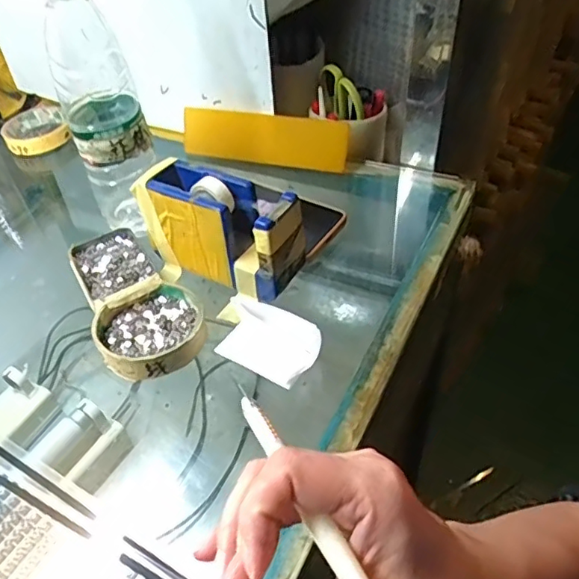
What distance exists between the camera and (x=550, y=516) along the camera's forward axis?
27.8 centimetres

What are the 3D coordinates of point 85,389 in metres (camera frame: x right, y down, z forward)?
(-0.231, 0.114, 0.608)

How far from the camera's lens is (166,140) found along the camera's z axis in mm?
672

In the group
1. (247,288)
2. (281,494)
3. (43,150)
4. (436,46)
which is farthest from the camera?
(43,150)

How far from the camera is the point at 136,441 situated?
56.2cm

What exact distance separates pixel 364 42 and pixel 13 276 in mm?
563

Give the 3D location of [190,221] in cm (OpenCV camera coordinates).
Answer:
(-7.9, -5.3, 43.3)

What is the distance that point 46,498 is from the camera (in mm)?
320

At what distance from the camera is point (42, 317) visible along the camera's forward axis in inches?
27.44

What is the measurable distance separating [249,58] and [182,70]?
98 millimetres

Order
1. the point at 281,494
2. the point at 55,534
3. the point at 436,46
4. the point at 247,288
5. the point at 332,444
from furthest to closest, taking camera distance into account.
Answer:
the point at 436,46 > the point at 247,288 > the point at 332,444 > the point at 55,534 > the point at 281,494

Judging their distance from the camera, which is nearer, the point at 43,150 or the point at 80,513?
the point at 80,513

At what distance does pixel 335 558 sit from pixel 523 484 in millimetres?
1111

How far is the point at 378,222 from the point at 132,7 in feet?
1.249

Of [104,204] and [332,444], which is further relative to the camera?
[104,204]

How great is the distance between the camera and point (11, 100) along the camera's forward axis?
0.780m

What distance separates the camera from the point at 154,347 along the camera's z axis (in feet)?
1.334

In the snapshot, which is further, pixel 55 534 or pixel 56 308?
pixel 56 308

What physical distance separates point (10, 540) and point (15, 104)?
0.673 meters

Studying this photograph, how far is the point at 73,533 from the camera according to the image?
0.304 meters

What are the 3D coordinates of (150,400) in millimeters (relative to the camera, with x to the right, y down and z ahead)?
(-154, 123, 597)

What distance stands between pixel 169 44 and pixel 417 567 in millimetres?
570

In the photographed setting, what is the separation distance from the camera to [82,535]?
0.303 metres
